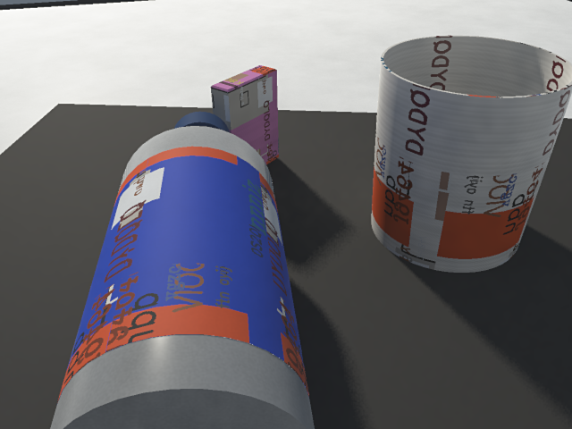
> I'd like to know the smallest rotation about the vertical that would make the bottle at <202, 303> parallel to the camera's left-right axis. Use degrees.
84 degrees
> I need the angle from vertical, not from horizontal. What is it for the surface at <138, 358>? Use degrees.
77 degrees
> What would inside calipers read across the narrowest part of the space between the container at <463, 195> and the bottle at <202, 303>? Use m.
0.05 m
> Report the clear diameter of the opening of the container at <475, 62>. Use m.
0.08 m
